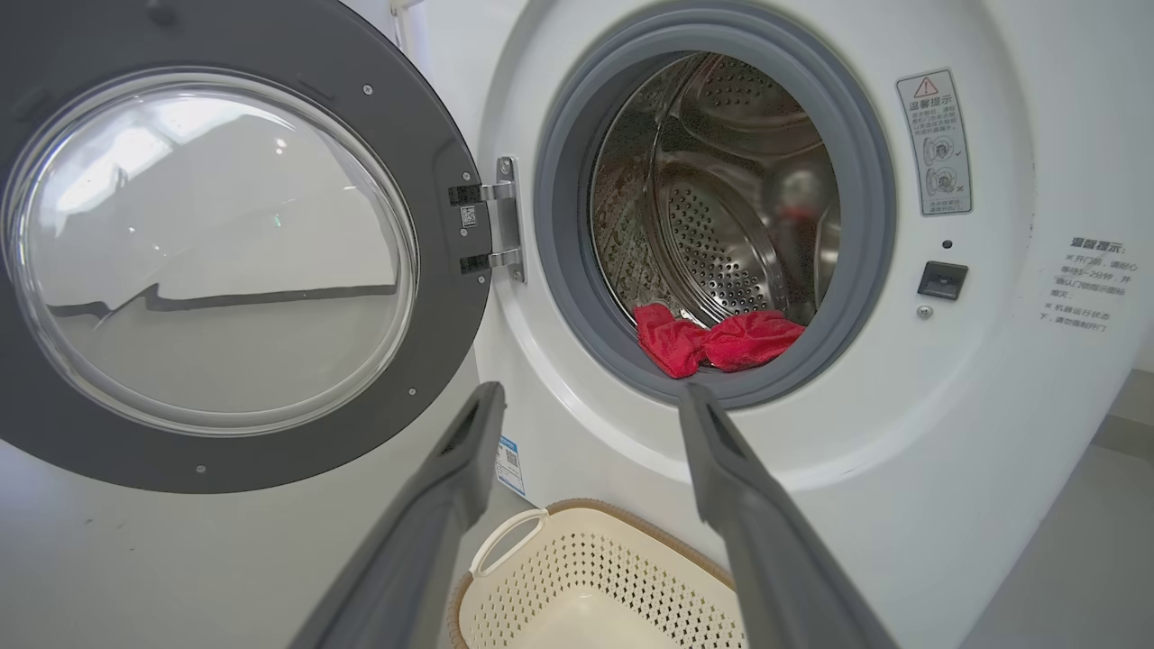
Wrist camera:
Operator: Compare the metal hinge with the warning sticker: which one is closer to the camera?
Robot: The warning sticker.
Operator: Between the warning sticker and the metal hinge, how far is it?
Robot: Roughly 375mm.
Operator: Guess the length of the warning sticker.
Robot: Roughly 79mm.
